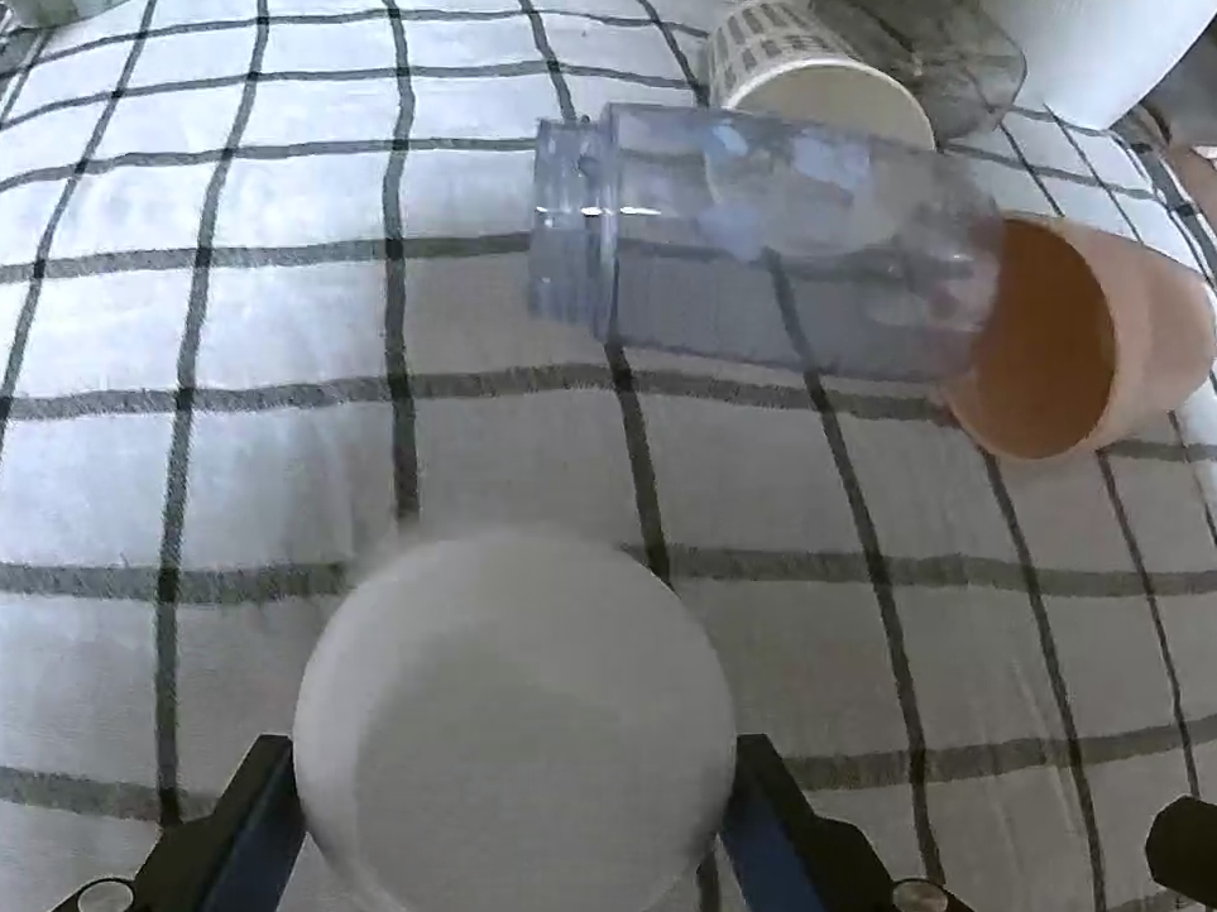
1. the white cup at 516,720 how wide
5.9 cm
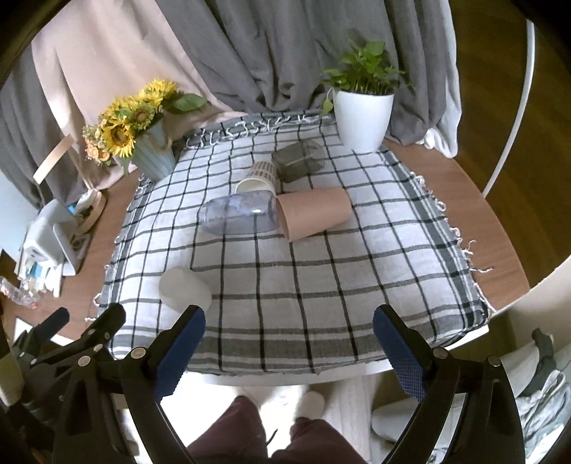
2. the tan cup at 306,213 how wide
6.4 cm
